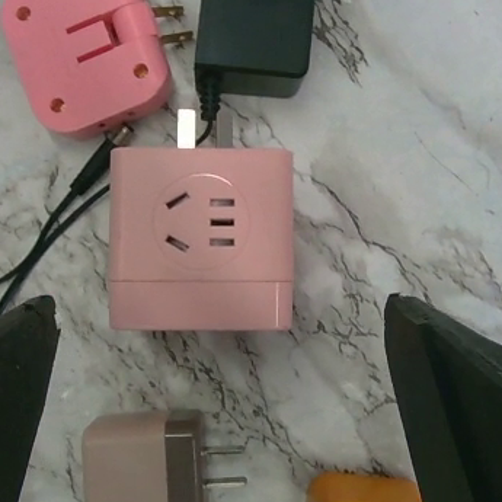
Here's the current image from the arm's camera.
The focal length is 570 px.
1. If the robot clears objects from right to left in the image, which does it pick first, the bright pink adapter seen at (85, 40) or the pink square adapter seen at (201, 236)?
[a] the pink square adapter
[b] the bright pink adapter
[a] the pink square adapter
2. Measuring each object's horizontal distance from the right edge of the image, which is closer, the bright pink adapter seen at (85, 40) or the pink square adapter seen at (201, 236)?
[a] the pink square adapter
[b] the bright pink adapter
[a] the pink square adapter
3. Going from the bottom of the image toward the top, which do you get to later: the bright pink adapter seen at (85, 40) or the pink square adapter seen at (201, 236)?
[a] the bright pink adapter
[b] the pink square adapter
[a] the bright pink adapter
